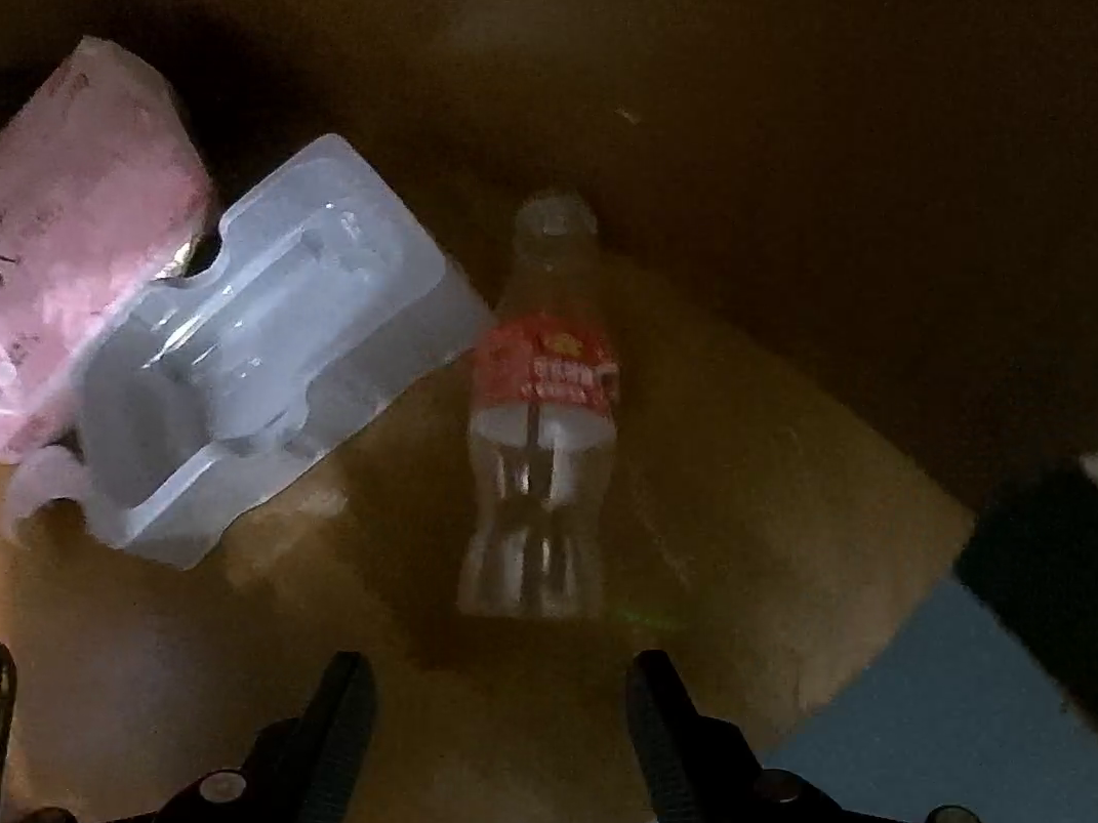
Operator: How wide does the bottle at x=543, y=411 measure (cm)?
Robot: 3.0
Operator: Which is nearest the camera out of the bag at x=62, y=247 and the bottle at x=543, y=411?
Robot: bottle
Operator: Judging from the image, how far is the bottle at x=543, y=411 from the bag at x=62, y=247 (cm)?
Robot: 15.3
